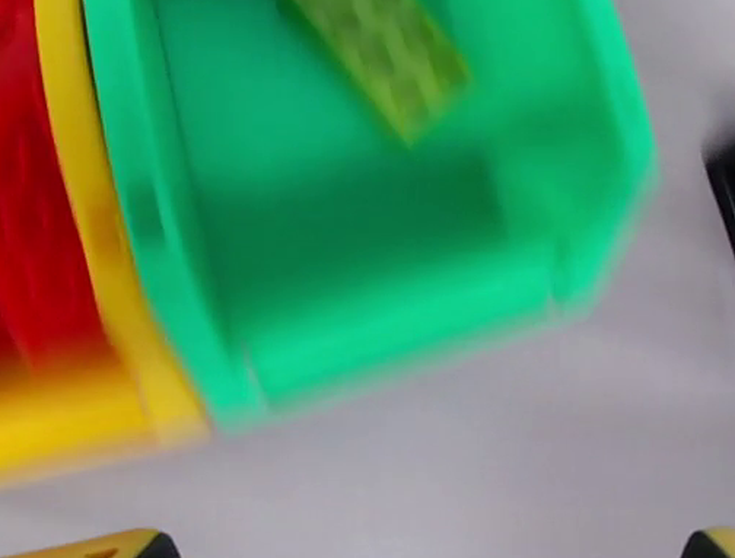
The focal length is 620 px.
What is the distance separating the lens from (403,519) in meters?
0.211

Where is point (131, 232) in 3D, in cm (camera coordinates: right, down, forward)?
(-4.5, -0.9, 11.2)

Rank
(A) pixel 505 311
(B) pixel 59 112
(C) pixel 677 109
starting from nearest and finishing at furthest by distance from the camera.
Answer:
(B) pixel 59 112, (A) pixel 505 311, (C) pixel 677 109

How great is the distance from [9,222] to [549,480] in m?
0.206

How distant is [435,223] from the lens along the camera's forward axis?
0.203 m

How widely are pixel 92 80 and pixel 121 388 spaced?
7.5 cm

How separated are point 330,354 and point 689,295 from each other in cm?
16.2

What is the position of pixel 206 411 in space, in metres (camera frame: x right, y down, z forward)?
(-0.043, 0.035, 0.156)

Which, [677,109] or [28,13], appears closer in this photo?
[28,13]

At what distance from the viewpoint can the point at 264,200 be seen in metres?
0.192

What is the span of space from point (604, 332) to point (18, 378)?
0.204m

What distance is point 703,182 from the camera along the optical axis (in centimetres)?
23.1

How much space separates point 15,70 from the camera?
0.450ft

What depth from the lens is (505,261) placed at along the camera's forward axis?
16.5 centimetres

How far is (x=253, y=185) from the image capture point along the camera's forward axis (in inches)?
7.53

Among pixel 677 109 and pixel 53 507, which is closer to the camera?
pixel 53 507

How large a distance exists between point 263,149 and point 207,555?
0.464ft

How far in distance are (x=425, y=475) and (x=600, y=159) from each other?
4.98 inches

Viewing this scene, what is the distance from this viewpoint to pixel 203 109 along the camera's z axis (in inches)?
7.32

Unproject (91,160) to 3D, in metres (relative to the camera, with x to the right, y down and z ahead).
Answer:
(-0.055, -0.024, 0.111)

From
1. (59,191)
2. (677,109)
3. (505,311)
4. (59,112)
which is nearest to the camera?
(59,112)

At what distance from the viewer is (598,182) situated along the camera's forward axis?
15.1 cm

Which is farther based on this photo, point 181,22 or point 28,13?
point 181,22
